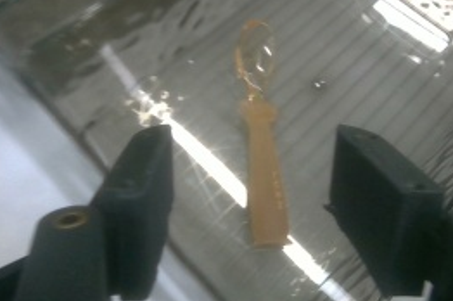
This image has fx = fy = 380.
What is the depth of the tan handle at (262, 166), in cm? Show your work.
True size ≈ 8.2 cm
Edges: (255, 99), (271, 245)
Apparent size = √((271 − 255)² + (245 − 99)²) = 147 px
Distance from the camera = focal length × true size / apparent size = 380 × 8.2 / 147 = 21.2 cm
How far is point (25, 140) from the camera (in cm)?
20.8
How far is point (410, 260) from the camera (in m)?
0.074
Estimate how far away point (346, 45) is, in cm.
24.3
